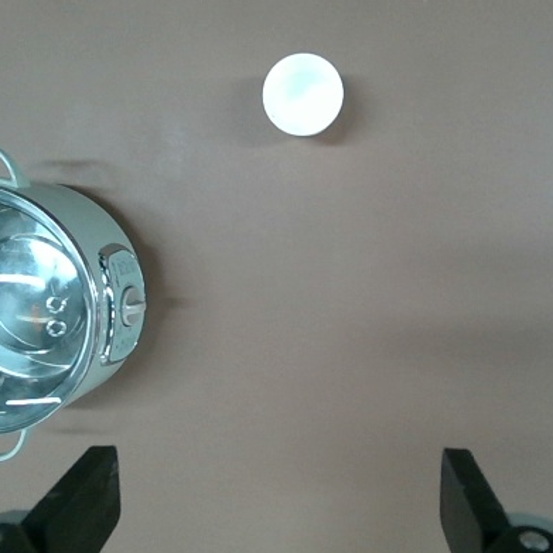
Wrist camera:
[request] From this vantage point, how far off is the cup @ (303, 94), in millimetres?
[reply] 542 mm, roughly.
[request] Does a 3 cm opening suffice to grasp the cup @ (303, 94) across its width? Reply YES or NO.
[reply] NO
